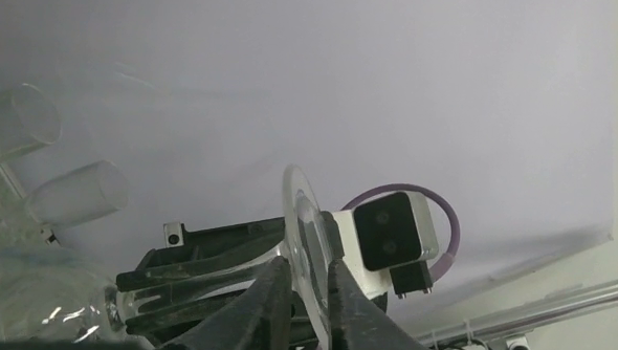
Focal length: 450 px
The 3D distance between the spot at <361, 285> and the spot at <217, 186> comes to 449 millimeters.
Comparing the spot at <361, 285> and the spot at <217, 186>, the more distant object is the spot at <217, 186>.
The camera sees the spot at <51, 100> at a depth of 637 millimeters.
